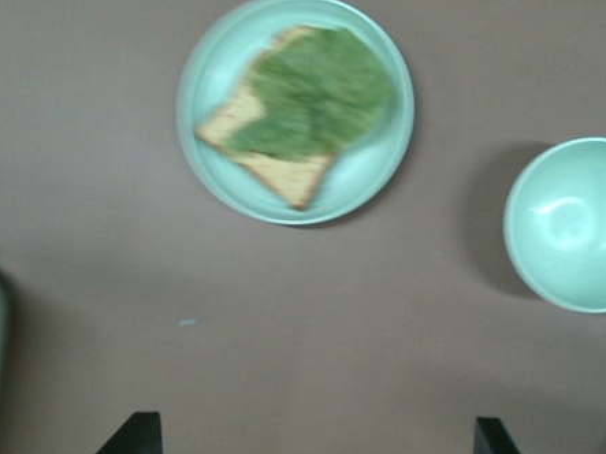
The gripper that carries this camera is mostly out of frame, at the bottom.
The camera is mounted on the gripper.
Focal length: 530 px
Depth-wise, along the approach, the pale green dish at <595, 224> lies in front of the fingers by 28.6 cm.
Compared with the fingertips, the pale green dish at <595, 224> sits off to the side by 21.5 cm to the right.
Counting only the direction the gripper points, the light blue plate at <215, 67> is ahead of the jaw tips by 32.2 cm.
Going by the hand-eye camera, the hand must shift toward the light blue plate at <215, 67> up.
The side-to-side move that centers the gripper on the light blue plate at <215, 67> is 11.1 cm to the left.
